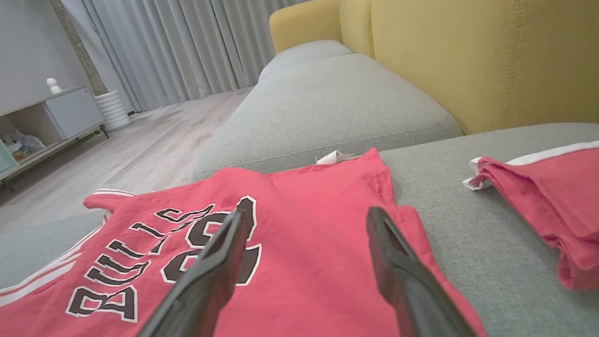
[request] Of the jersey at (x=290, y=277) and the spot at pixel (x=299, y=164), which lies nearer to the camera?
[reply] Should be the jersey at (x=290, y=277).
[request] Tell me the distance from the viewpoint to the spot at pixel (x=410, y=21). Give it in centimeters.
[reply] I'd estimate 85.5 centimeters.
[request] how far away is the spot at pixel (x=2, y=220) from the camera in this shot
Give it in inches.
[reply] About 59.9 inches.
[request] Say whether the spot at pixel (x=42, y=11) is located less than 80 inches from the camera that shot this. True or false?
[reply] False.
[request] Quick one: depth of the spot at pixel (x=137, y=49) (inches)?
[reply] It's roughly 133.5 inches from the lens.
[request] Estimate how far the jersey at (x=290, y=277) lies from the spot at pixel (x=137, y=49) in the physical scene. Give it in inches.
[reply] Somewhere around 154.4 inches.
